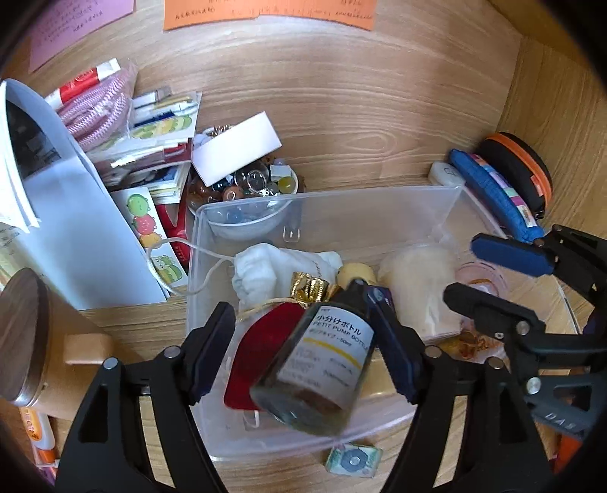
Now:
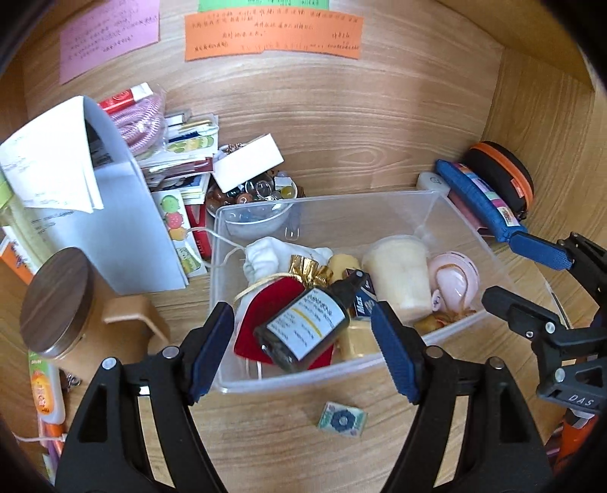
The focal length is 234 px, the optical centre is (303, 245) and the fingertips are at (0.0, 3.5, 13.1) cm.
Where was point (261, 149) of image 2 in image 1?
[253, 131]
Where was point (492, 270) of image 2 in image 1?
[524, 284]
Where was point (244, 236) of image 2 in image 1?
[233, 238]
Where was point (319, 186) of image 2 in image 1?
[322, 175]
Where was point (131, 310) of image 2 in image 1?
[92, 351]
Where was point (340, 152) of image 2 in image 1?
[348, 137]
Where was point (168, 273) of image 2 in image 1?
[144, 286]
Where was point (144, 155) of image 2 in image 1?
[105, 145]
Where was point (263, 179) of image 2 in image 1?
[256, 169]
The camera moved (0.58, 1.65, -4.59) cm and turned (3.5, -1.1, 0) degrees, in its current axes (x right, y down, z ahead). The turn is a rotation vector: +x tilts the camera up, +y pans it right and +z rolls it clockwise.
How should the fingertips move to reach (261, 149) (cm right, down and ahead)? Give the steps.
In image 1: (253, 131)
Lens distortion: too large to triangulate
Depth by eye ≈ 21.4 cm
Right of the camera ≈ -4.1 cm
Down from the camera ≈ -9.5 cm
Offset = (right, down, depth) − fingertips = (-4.1, -9.5, 21.4) − (0.0, 3.5, 13.1) = (-4.1, -13.0, 8.3) cm
Between the fingers? no
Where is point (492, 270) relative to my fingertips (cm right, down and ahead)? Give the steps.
In image 1: (524, 284)
Lens distortion: too large to triangulate
Depth by eye ≈ 17.3 cm
Right of the camera ≈ 18.7 cm
Down from the camera ≈ 2.4 cm
Offset = (right, down, depth) − fingertips = (18.7, 2.4, 17.3) − (0.0, 3.5, 13.1) = (18.7, -1.1, 4.2) cm
Between the fingers? no
